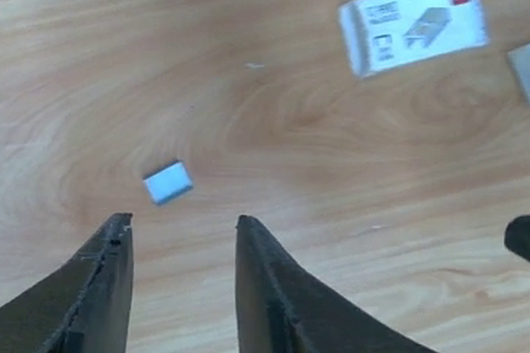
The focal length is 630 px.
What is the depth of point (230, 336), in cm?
26.9
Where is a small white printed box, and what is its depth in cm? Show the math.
Position in the image: (410, 23)
Opposite edges: (344, 42), (480, 7)
Size in pixels = √((480 - 344)² + (42 - 7)²) = 140 px
Physical size ≈ 5.7 cm
Depth = focal length × physical size / size in pixels = 630 × 5.7 / 140 = 25.6 cm
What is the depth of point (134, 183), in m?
0.26
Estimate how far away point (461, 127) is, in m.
0.28
